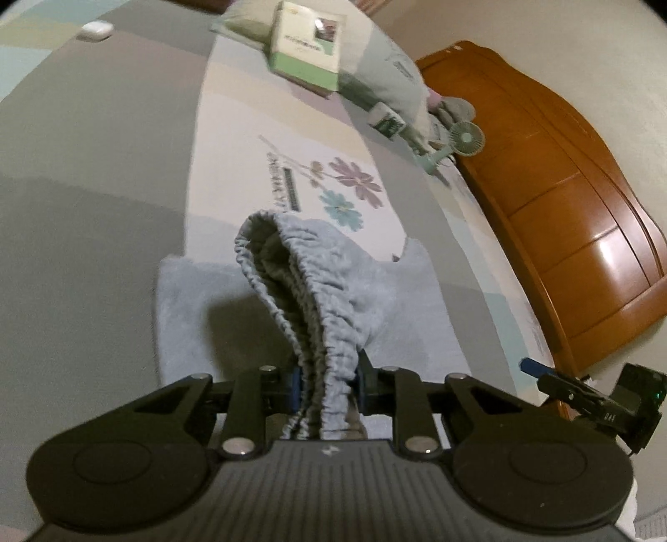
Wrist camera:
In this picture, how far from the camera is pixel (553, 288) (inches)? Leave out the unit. 34.1
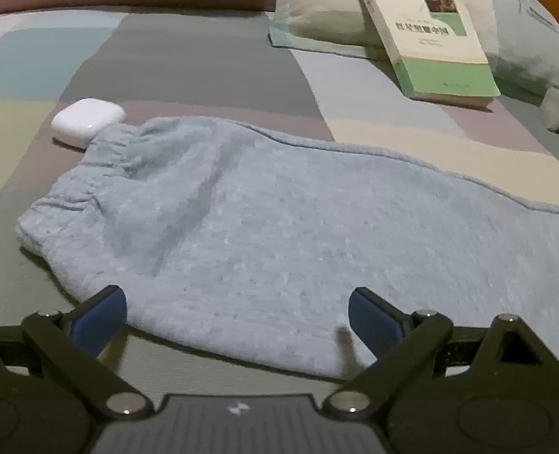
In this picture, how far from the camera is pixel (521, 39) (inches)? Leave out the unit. 19.5
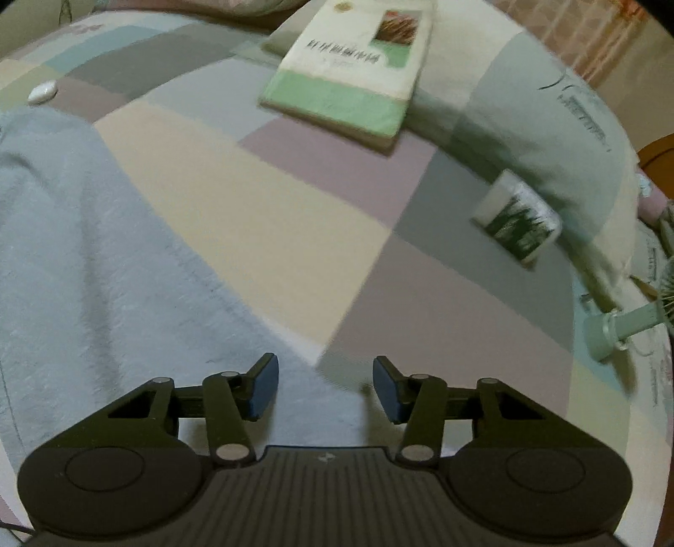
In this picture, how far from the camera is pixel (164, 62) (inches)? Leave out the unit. 12.9
